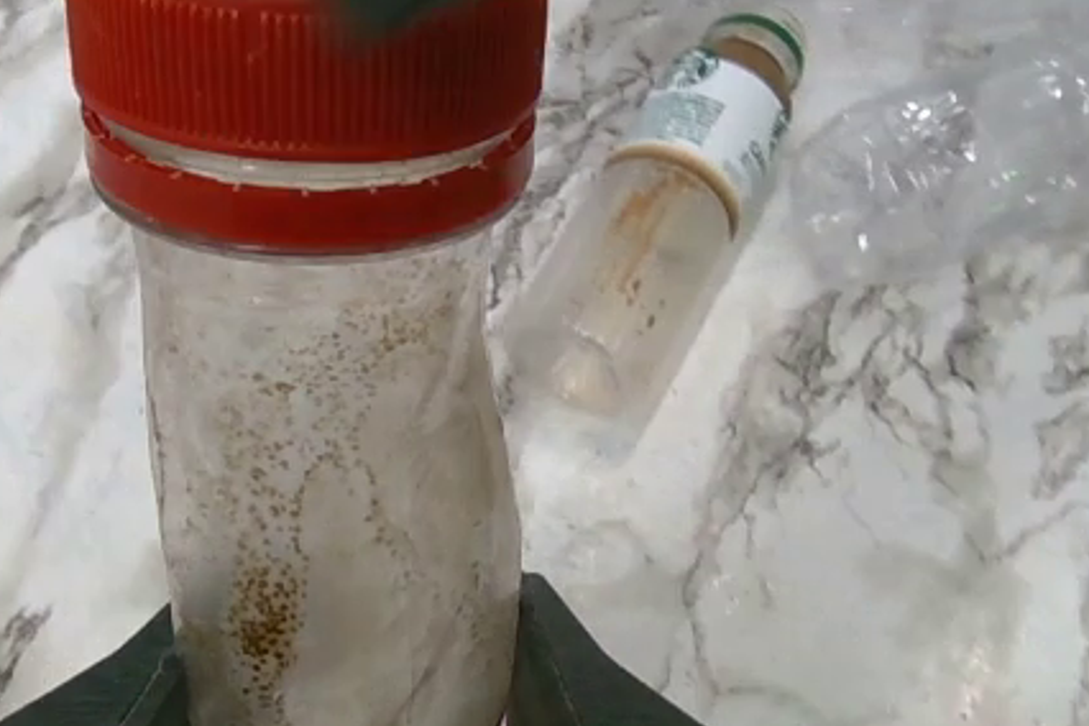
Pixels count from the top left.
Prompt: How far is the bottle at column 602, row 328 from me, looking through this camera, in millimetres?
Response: 318 mm.

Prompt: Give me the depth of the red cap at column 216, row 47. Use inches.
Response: 3 in.

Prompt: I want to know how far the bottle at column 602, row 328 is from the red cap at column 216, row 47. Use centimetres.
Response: 26 cm.

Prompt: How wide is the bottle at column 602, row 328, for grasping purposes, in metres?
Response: 0.06 m.

